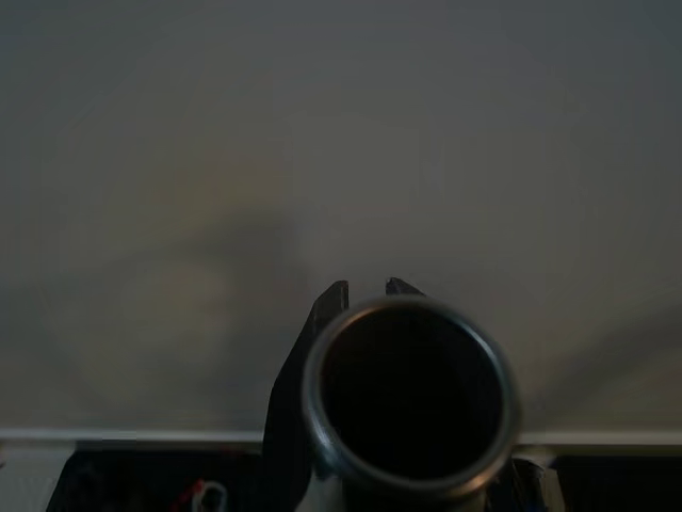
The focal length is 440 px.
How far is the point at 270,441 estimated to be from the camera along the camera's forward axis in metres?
0.069

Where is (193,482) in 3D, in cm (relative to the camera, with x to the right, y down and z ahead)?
(-18.7, 28.1, 53.4)

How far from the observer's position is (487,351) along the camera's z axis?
0.213 feet

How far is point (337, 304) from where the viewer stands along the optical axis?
0.289ft

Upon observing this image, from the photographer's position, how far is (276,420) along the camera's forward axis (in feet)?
0.229

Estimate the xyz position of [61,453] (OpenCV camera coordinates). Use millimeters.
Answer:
(-358, 251, 545)

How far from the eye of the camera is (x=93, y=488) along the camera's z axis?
526 mm

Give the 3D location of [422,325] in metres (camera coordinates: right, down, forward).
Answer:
(0.013, 0.012, 0.071)

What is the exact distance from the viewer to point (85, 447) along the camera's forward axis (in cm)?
54.1

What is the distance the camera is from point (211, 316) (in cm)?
31.5

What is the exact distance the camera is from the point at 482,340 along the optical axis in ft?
0.216

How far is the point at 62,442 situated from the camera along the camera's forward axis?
53.4 cm
